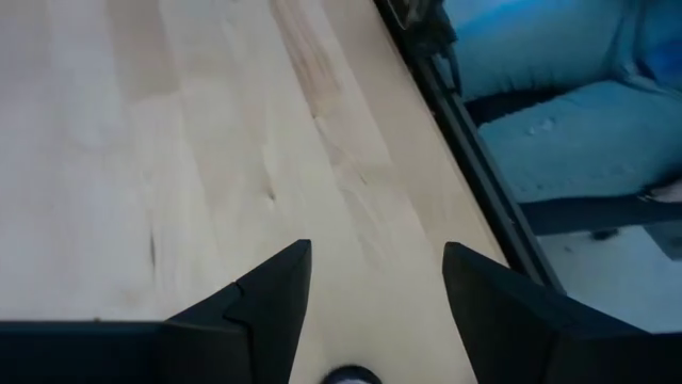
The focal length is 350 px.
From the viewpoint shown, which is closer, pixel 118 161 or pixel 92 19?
pixel 118 161

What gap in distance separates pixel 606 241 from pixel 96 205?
1.31 metres

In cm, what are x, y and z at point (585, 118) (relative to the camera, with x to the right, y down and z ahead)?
(39.7, -12.6, 56.1)

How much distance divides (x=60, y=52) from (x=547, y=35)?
698 mm

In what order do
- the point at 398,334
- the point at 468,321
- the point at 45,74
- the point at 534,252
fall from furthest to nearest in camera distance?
the point at 45,74 > the point at 534,252 > the point at 398,334 > the point at 468,321

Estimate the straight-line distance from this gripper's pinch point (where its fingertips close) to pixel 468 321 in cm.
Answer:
3.3

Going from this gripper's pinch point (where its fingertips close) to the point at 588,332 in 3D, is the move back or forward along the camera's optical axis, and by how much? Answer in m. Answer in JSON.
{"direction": "back", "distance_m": 0.054}

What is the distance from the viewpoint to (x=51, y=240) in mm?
235

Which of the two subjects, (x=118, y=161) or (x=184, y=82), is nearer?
(x=118, y=161)

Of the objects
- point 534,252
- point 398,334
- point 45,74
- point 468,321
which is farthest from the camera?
point 45,74

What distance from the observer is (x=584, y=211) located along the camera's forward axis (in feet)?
1.94

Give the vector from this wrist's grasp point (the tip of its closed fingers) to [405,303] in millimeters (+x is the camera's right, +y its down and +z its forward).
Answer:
(32, 54, 125)

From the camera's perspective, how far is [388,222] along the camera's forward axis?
0.834ft

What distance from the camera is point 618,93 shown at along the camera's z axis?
22.81 inches

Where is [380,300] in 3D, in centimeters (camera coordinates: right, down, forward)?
(2.5, 7.1, 23.4)

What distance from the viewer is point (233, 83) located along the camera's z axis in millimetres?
288

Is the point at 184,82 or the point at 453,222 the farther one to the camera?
the point at 184,82

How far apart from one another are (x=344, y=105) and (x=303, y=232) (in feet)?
0.37

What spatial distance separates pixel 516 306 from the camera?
0.219ft

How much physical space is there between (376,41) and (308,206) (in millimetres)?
170

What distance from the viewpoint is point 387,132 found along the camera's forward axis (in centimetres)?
28.1

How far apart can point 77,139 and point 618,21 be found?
803 mm

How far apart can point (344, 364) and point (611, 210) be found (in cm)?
60.4

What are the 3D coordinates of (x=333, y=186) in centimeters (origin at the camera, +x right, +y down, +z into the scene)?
(-0.8, -0.7, 26.1)

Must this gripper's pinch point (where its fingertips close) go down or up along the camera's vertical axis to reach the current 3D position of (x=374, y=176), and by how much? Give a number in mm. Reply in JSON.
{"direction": "up", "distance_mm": 34}

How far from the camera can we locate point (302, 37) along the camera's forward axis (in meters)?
0.31

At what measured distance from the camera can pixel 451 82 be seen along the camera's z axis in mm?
299
